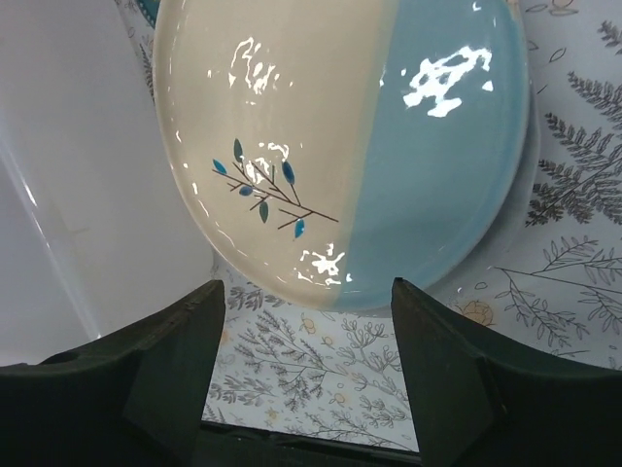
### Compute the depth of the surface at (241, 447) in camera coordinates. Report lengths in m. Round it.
Approx. 0.43 m.

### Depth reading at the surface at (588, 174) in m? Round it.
Approx. 0.17 m.

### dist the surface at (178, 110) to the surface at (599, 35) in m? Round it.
Approx. 0.22 m.

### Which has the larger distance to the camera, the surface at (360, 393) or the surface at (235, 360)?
The surface at (235, 360).

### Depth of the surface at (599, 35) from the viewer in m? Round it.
Approx. 0.15 m.

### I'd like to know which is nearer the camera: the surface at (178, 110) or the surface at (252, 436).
The surface at (178, 110).

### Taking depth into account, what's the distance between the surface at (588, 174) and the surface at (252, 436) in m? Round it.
Approx. 0.39 m.

